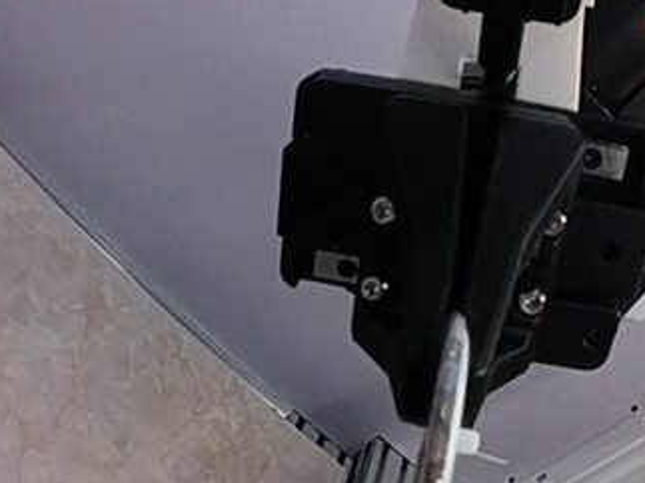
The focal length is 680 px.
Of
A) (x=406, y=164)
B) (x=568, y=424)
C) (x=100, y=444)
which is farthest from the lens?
(x=568, y=424)

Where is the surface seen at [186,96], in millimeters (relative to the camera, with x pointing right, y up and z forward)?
(-133, 140, 666)

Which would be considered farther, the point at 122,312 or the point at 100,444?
the point at 122,312

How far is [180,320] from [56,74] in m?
0.290

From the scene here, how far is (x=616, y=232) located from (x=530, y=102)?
41 mm

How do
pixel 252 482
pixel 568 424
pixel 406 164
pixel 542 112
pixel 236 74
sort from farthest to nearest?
pixel 568 424
pixel 236 74
pixel 252 482
pixel 542 112
pixel 406 164

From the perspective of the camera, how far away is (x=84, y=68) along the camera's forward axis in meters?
0.682

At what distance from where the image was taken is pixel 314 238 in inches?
7.48

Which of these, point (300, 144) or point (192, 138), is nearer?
point (300, 144)

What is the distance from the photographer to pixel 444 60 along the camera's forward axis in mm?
176

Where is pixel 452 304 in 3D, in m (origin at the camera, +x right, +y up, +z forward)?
(0.023, -0.011, 0.124)

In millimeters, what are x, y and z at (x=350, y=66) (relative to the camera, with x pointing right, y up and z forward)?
(24, 157, 618)

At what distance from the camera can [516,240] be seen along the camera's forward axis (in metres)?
0.132

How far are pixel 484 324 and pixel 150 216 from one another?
2.098 ft

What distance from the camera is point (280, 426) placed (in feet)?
2.199

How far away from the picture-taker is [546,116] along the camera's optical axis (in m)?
0.159

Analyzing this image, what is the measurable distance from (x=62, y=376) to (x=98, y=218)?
0.688 feet

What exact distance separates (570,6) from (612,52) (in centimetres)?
8.3

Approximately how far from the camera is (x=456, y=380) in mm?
113

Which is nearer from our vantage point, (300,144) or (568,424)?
(300,144)

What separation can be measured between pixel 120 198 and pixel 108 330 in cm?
17.3

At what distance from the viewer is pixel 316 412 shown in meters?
0.755

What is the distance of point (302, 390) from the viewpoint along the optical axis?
2.461 feet
